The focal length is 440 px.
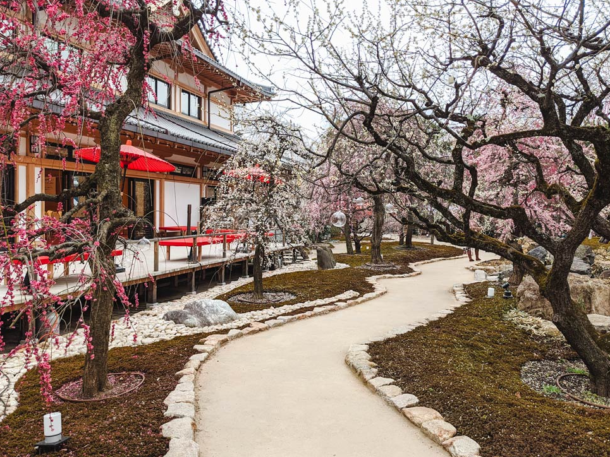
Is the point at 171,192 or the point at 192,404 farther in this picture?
the point at 171,192

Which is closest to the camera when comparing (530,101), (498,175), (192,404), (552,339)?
(192,404)

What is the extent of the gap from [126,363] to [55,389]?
88 cm

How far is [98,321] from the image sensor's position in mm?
4180

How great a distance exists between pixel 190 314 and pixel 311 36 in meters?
4.94

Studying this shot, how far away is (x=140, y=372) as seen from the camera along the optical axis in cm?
501

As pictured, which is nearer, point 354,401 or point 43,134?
point 43,134

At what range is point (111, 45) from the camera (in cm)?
361

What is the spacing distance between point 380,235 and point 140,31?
492 inches

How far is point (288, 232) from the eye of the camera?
9444mm

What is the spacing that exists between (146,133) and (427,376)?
849cm

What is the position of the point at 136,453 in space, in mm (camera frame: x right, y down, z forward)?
(-1262, 1686, 3294)

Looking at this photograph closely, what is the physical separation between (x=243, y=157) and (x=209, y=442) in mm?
6502

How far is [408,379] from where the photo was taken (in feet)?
16.0

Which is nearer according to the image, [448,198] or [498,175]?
[448,198]

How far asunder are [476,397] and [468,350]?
1831 millimetres

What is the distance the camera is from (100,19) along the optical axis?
3651mm

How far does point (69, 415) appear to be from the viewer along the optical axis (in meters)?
3.86

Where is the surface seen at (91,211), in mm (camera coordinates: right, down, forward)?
(-2085, -169, 4314)

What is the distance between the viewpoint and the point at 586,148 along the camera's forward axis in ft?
30.3

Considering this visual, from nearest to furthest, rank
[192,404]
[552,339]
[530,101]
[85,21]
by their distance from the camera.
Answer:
[85,21] → [192,404] → [552,339] → [530,101]

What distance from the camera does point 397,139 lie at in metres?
5.33

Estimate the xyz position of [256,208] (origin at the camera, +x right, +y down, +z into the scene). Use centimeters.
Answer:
(-100, -41, 903)
